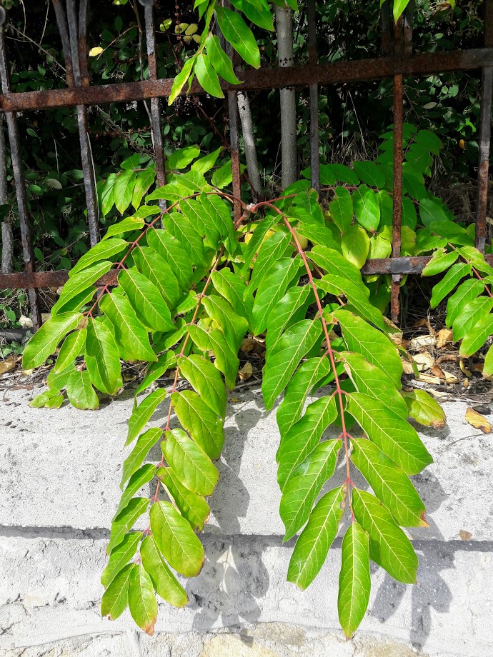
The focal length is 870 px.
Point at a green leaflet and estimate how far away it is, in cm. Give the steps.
Position in the image: (354, 579)
Opposite edges: (349, 638), (357, 523)
Span in the image = sqrt((357 - 349)^2 + (638 - 523)^2) = 115 px
True span: about 10.8 cm
Distance = focal length * true span / span in the image = 870 * 10.8 / 115 = 81.7 cm
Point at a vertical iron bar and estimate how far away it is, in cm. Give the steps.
Position in the image: (396, 174)
Opposite edges: (394, 322), (401, 18)
Span in the image = sqrt((401 - 394)^2 + (322 - 18)^2) = 304 px
True span: about 39.9 cm
Distance = focal length * true span / span in the image = 870 * 39.9 / 304 = 114.2 cm
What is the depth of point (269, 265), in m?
0.991
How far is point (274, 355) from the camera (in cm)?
91.0
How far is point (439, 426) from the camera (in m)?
1.058
